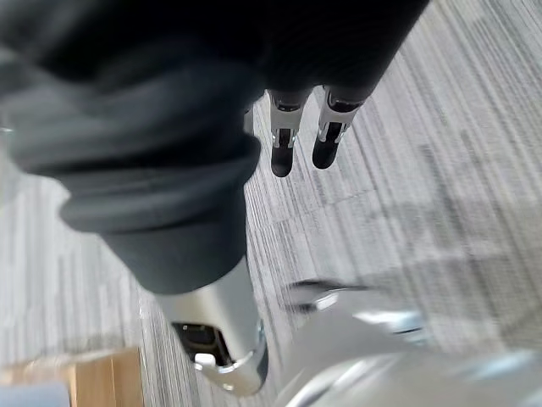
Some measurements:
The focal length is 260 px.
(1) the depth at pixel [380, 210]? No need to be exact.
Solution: 49 centimeters
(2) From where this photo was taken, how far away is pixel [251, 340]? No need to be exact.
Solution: 10 centimeters
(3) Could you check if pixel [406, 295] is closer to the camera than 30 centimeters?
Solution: no
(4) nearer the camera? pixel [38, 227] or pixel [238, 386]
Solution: pixel [238, 386]
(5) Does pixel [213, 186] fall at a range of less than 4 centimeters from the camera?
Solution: no
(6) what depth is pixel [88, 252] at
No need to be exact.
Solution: 86 centimeters
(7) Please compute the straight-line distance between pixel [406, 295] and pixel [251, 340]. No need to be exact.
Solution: 44 centimeters
